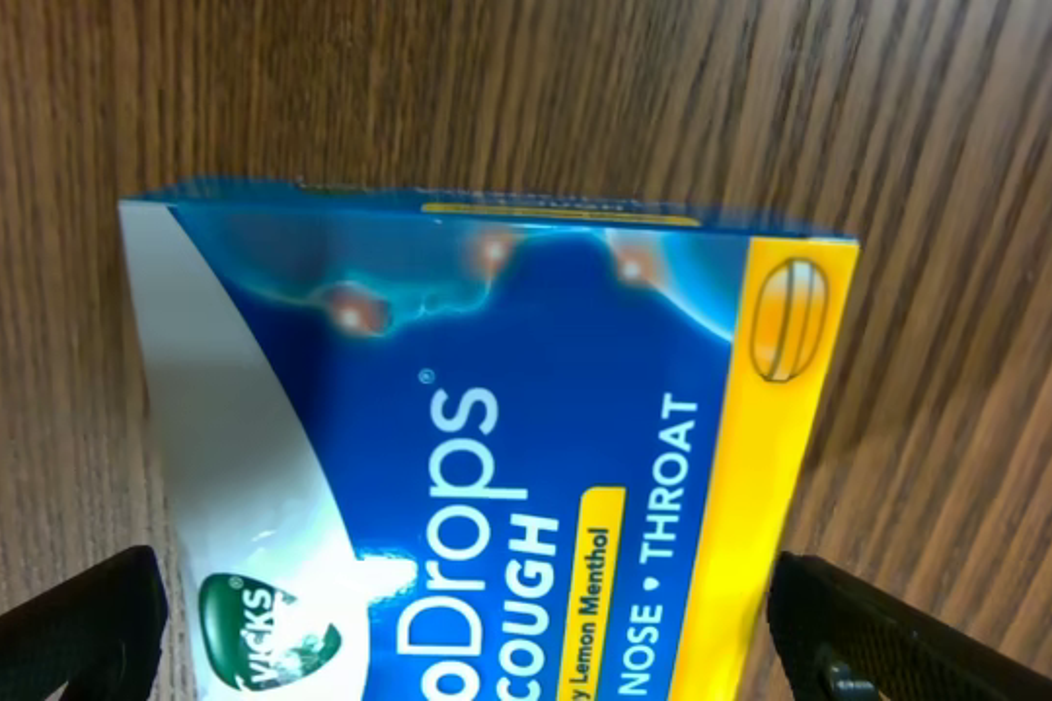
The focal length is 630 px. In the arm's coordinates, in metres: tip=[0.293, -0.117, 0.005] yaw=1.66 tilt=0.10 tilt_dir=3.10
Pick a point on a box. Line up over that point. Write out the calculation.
Box: at (489, 429)
Spot straight below the gripper: (482, 580)
Offset right in the image ≈ 0.001 m
Offset up in the image ≈ 0.030 m
Image right, in the arm's axes = (cos(yaw), sin(yaw)) = (cos(1.66), sin(1.66)) = (-0.089, 0.996)
Image up, in the arm's axes = (-sin(yaw), cos(yaw)) = (-0.996, -0.089)
Move = offset right × image right + offset up × image up = 0.001 × (-0.089, 0.996) + 0.030 × (-0.996, -0.089) = (-0.030, -0.002) m
Target = tip + move = (0.293, -0.117) + (-0.030, -0.002) = (0.263, -0.119) m
Length of the move = √((-0.030)² + (-0.002)²) = 0.030 m
Already lined up (within 0.02 m)? 0.030 ≥ 0.02, so no
